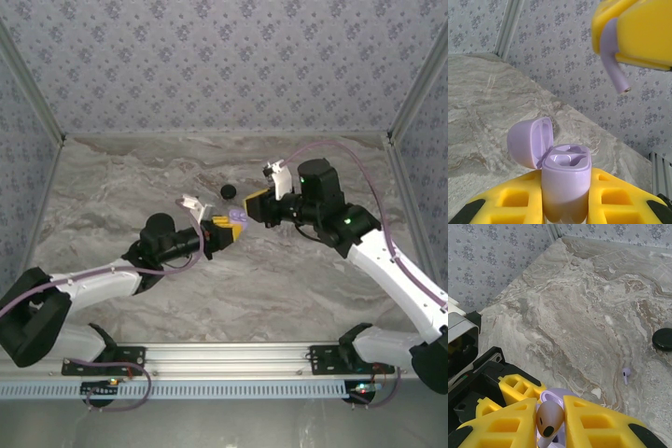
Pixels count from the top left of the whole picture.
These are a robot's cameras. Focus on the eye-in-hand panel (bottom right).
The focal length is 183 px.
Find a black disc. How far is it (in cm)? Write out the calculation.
Position in the image: (667, 339)
Edge pixels: (667, 327), (667, 351)
Apparent size = 351 - 327 = 24 px
True size: about 4.8 cm
Depth = focal length * true size / apparent size = 183 * 4.8 / 24 = 36.6 cm
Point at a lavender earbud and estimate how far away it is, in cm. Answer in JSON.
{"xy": [548, 419], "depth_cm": 8.1}
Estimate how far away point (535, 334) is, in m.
0.511
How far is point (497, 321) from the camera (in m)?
0.612
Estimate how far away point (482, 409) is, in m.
0.143
